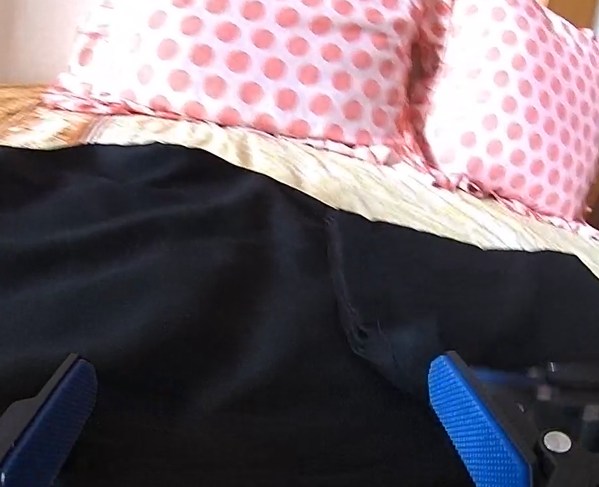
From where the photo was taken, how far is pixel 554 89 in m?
0.531

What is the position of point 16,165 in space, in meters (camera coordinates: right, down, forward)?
(-0.175, -0.050, 0.203)

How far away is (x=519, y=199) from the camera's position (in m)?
0.599

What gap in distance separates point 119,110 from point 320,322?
15.64 inches

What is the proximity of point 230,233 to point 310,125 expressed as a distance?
299 millimetres

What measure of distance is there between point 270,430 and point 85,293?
0.100 m

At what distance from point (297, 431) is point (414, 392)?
6.2cm

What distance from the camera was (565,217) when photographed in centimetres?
62.1

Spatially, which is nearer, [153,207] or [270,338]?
[270,338]

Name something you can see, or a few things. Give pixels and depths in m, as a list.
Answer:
- cream patterned bedspread (431, 205): 0.450 m
- black cloth pants (135, 277): 0.180 m

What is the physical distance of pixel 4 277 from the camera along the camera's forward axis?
0.479ft

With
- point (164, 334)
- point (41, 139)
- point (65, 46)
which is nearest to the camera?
point (164, 334)

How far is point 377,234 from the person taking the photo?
0.300m

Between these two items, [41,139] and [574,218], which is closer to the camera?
[41,139]

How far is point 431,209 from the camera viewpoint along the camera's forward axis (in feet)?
1.426

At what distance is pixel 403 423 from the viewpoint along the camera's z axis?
158mm

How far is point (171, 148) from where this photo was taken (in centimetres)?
27.7

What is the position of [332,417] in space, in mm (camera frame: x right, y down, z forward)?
(14, 70, 151)
